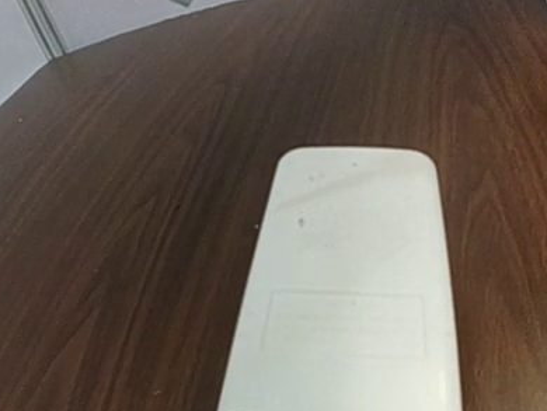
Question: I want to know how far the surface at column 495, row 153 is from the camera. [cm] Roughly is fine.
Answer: Its depth is about 22 cm.

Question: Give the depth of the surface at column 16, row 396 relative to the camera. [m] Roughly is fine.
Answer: Looks like 0.20 m.

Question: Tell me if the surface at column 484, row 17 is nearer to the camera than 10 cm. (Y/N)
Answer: N

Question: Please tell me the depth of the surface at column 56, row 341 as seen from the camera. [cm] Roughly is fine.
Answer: It's about 21 cm away.

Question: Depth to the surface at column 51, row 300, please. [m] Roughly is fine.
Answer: I'd say 0.24 m.

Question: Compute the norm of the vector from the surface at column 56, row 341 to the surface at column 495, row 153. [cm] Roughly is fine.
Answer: Approximately 24 cm.

